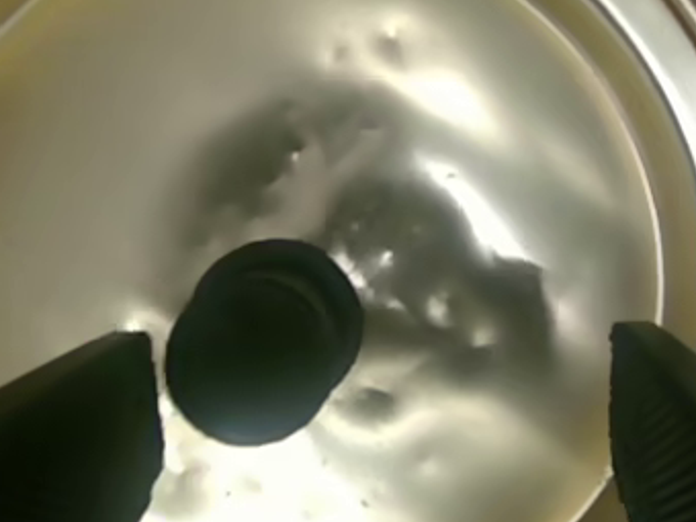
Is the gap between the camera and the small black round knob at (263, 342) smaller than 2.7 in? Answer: nope
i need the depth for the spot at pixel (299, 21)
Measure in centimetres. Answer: 13.2
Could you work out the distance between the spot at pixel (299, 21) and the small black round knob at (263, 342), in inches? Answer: 2.1
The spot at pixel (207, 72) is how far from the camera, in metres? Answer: 0.134
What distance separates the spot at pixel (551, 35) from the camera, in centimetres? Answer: 12.9
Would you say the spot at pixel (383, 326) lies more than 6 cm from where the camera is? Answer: yep
